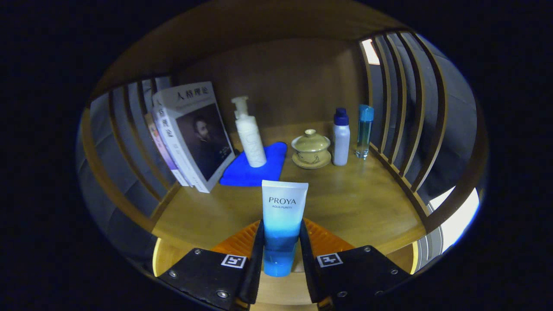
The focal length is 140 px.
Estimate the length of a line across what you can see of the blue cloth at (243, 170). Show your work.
Real size ≈ 15.7 cm
Opposite edges: (221, 177), (284, 159)
Size in pixels = √((284 - 221)² + (177 - 159)²) = 66 px
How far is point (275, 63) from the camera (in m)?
0.271
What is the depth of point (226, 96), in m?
0.328
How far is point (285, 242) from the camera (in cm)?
11.0
